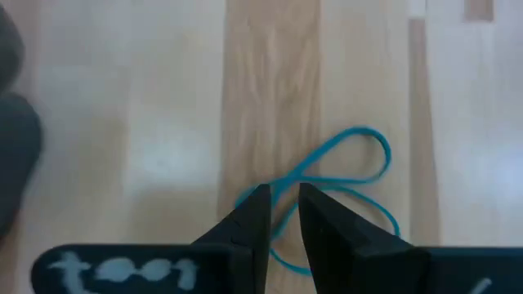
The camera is 123 millimetres above the floor.
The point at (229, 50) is 0 millimetres above the floor.
